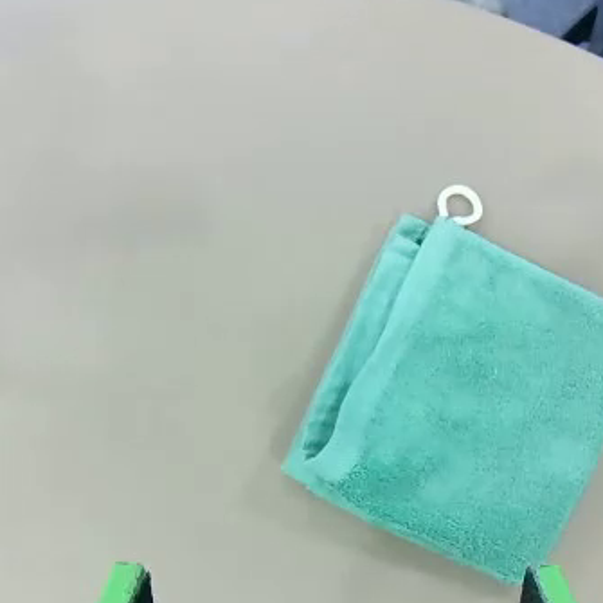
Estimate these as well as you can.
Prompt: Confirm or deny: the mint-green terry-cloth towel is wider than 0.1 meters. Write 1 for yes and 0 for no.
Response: 1

